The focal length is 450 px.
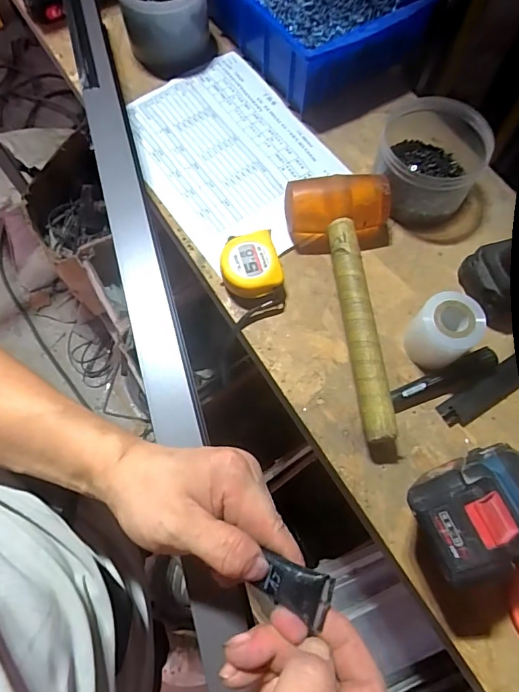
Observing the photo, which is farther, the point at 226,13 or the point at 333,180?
the point at 226,13

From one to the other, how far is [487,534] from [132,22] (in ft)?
2.267

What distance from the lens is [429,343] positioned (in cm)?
42.7

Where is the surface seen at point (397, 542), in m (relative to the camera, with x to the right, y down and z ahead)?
(0.125, 0.178, 0.409)

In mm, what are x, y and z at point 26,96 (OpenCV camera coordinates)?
(-932, -998, 1802)

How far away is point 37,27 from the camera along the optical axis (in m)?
0.650

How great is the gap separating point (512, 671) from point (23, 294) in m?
1.600

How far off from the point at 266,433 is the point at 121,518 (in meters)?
0.593

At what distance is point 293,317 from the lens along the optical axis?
485 millimetres

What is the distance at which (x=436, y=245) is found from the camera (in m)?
0.518

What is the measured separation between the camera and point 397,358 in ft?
1.531

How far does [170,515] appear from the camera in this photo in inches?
9.99

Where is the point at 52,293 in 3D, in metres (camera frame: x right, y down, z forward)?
(-0.695, -0.176, 1.513)

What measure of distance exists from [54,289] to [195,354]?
28.58 inches

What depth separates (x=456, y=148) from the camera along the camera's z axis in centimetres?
53.9

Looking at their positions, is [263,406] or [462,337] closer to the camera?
[462,337]

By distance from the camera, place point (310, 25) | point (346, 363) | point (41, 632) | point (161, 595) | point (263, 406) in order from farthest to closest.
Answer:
point (161, 595) > point (263, 406) > point (310, 25) > point (346, 363) > point (41, 632)

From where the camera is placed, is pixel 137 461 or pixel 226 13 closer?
pixel 137 461

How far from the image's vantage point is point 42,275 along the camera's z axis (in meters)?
1.490

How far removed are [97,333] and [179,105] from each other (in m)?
0.982

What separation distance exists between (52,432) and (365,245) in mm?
383

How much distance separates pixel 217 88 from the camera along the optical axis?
59.1 cm

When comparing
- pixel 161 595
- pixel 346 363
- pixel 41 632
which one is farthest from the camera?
pixel 161 595
